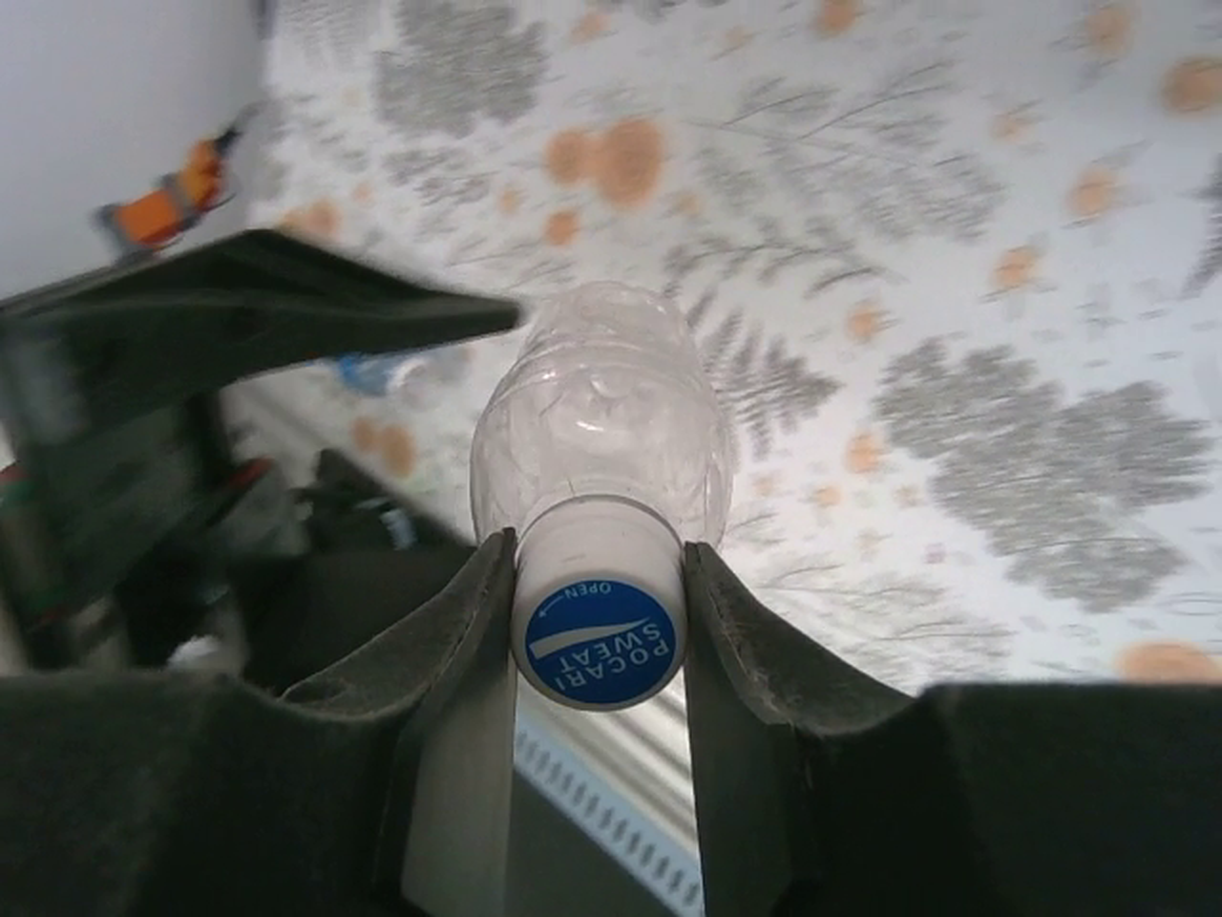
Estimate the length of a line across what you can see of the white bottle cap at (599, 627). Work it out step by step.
True size ≈ 3.6 cm
Edge pixels: (599, 497), (599, 709)
Size in pixels = 709 - 497 = 212 px
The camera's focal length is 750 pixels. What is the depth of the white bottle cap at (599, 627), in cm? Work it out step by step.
Depth = focal length × true size / size in pixels = 750 × 3.6 / 212 = 12.7 cm
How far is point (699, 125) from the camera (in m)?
0.37
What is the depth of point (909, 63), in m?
0.31
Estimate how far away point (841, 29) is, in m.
0.32
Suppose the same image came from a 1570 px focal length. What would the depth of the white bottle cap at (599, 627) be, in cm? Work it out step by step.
Depth = focal length × true size / size in pixels = 1570 × 3.6 / 212 = 26.7 cm
